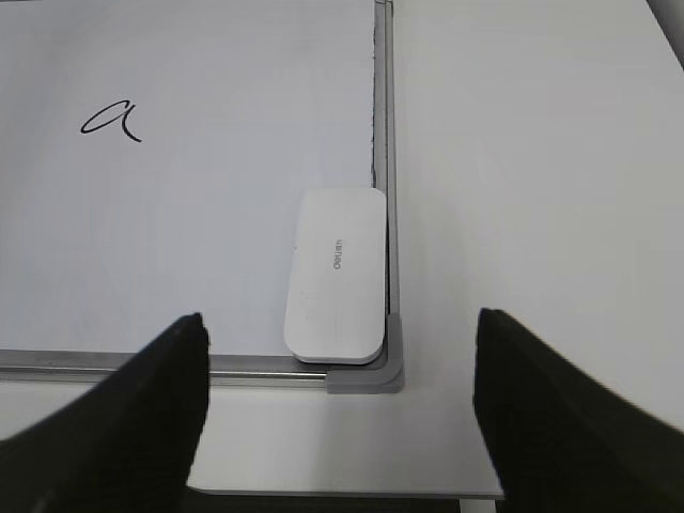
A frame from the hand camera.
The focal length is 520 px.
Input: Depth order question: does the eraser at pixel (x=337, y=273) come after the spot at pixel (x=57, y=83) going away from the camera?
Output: No.
